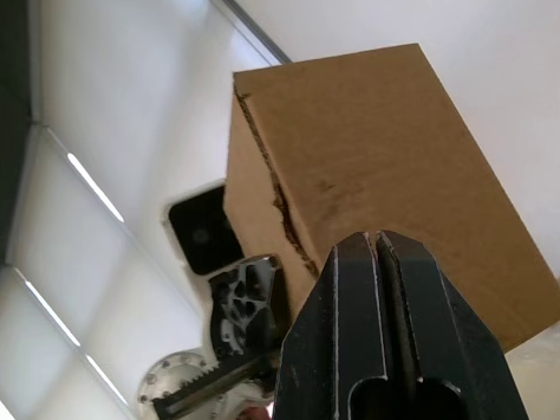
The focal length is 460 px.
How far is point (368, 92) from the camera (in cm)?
13.6
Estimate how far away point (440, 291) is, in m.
0.072
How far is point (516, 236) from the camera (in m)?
0.127
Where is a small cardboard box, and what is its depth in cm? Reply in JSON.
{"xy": [349, 143], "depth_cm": 12.8}
